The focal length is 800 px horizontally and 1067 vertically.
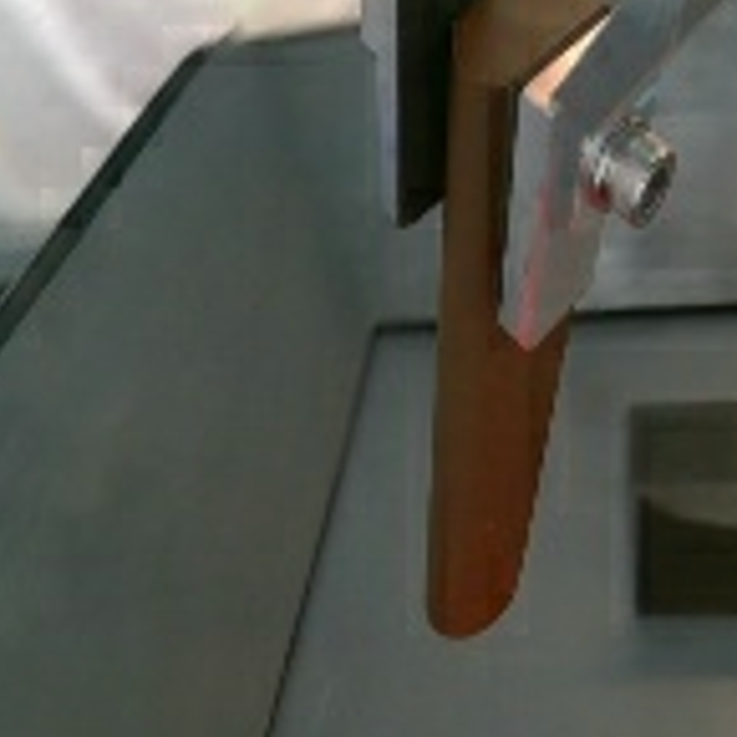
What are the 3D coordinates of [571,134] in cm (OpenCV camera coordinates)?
(2.8, -2.4, 10.9)

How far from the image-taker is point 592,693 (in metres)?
0.432

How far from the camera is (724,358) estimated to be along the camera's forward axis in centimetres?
57.9

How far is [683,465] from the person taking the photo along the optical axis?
1.648 feet

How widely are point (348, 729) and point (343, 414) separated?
0.203m

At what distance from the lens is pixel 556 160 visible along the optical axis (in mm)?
110

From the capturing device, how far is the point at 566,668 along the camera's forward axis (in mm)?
445

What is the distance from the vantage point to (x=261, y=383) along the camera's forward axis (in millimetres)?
567

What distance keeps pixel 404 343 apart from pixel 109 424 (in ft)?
0.877

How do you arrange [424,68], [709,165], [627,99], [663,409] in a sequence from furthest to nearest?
[709,165] → [663,409] → [424,68] → [627,99]

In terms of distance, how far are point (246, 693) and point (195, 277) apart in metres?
0.225

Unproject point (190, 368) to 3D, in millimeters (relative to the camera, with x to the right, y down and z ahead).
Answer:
(-115, 0, 531)

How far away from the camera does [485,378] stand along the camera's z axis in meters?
0.159

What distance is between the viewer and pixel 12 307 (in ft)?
1.607

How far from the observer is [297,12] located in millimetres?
820

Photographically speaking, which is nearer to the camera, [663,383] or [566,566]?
[566,566]

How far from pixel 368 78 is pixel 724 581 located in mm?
439

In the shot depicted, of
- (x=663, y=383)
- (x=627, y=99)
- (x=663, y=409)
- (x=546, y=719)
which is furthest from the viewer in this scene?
(x=663, y=383)

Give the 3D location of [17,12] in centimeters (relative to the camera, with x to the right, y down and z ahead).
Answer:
(-37.1, -28.3, 88.1)

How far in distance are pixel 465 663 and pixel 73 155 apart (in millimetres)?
703

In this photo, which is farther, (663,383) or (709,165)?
(709,165)

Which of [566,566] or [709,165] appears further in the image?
[709,165]

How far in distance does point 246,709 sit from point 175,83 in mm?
400
